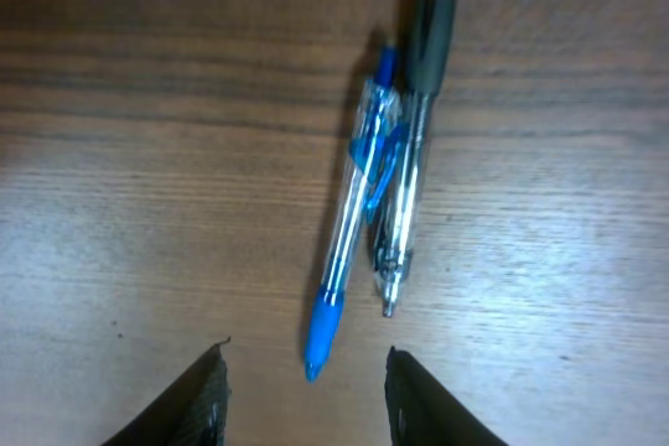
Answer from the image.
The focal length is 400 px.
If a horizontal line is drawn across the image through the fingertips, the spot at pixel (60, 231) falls above it.
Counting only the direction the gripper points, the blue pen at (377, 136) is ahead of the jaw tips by 0.054 metres.
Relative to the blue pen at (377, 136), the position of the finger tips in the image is lower.
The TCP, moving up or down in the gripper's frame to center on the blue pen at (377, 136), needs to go 0.043 metres up.
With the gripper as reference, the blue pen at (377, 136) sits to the right.
